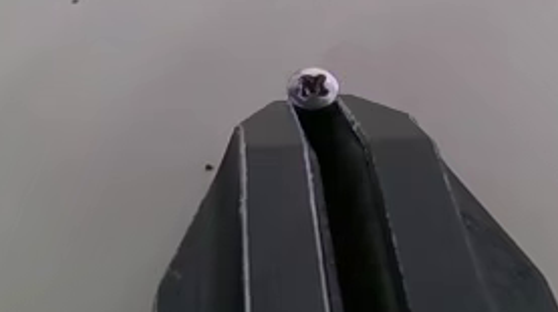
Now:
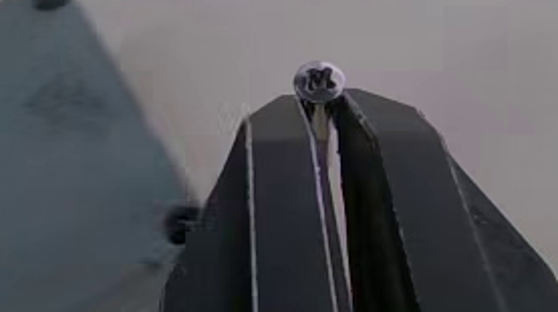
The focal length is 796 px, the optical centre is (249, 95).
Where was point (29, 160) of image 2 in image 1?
out of view
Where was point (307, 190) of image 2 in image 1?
on the gripper
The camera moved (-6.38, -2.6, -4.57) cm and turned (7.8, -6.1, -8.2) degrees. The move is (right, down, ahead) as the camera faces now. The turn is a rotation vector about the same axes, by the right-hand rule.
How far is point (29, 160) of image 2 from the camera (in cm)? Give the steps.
Same point in image 1: out of view, so can't triangulate
Depth by eye ≈ 14.4 cm
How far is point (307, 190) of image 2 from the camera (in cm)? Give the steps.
Same point in image 1: it moves with the camera, so can't triangulate
Depth by eye ≈ 7.2 cm
